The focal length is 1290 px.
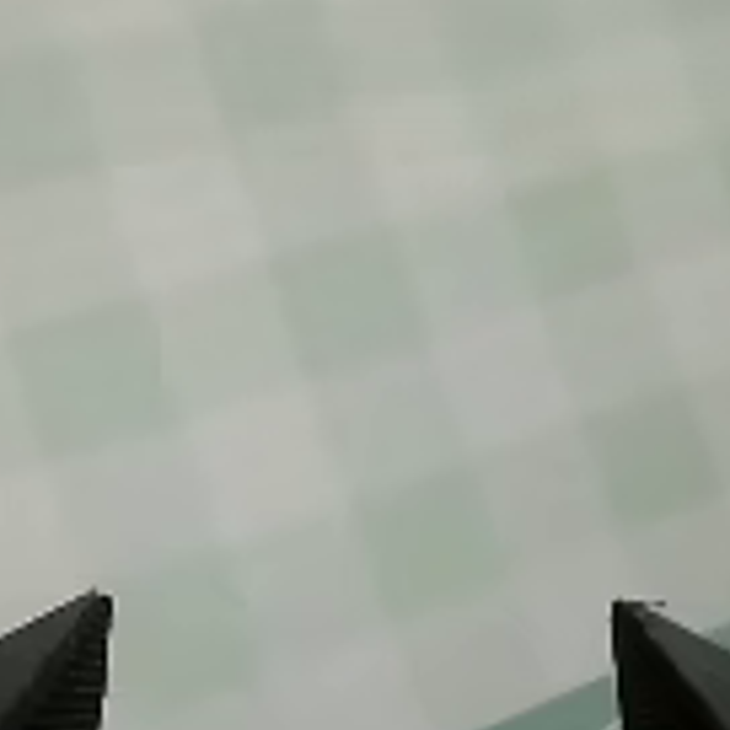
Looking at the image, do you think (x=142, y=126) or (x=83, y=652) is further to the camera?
(x=142, y=126)

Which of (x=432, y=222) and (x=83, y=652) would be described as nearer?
(x=83, y=652)

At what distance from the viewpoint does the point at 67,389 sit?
0.354 m

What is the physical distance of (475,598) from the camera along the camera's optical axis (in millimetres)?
374

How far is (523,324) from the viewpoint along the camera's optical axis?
39.5 centimetres

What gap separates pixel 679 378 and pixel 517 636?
0.098m

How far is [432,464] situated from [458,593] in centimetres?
3.8

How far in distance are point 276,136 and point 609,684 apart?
0.624 ft

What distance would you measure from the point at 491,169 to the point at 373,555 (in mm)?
125

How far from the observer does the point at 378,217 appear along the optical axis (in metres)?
0.389

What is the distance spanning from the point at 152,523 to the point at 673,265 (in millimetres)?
184

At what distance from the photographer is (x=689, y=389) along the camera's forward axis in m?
0.406

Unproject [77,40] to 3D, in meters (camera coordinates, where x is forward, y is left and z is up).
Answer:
(0.373, 0.081, 0.092)

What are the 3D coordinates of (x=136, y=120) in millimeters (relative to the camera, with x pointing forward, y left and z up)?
(374, 65, 70)

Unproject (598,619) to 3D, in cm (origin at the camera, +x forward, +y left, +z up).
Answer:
(38.3, -7.0, -7.7)

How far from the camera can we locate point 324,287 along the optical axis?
380 millimetres

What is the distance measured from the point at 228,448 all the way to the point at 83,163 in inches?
3.53

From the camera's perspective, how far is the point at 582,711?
1.235 ft

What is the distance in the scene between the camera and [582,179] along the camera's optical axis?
0.410 metres

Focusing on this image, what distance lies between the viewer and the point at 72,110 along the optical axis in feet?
1.211
